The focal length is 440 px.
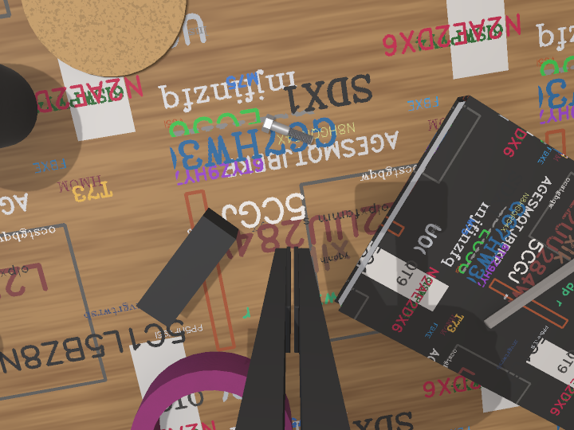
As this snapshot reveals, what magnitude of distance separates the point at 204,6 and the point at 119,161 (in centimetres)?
10.3

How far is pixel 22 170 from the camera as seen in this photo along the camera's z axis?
0.27 metres

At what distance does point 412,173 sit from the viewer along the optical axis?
0.28m

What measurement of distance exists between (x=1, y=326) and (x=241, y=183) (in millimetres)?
179

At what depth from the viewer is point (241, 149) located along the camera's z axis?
271 millimetres

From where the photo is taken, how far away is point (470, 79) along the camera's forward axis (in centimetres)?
27.1

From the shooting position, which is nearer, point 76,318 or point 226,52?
point 226,52

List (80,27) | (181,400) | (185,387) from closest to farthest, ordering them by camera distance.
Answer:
(80,27) → (185,387) → (181,400)

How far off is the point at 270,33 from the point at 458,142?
12.7 cm

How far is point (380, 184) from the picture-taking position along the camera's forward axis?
0.28 metres

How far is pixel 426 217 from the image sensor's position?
268 millimetres

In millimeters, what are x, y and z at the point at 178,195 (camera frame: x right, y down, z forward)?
(-67, -12, 274)

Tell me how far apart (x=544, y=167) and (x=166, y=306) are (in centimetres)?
23.9

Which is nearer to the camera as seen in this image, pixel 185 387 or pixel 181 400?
pixel 185 387

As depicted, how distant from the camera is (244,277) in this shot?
0.29 metres

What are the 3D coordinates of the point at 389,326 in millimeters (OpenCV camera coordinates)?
(64, 70, 279)

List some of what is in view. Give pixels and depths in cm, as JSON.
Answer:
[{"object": "book", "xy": [478, 261], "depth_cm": 27.5}, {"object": "block", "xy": [188, 267], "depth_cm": 25.4}, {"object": "bolt", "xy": [285, 130], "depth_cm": 26.3}]

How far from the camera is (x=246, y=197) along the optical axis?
0.28 meters
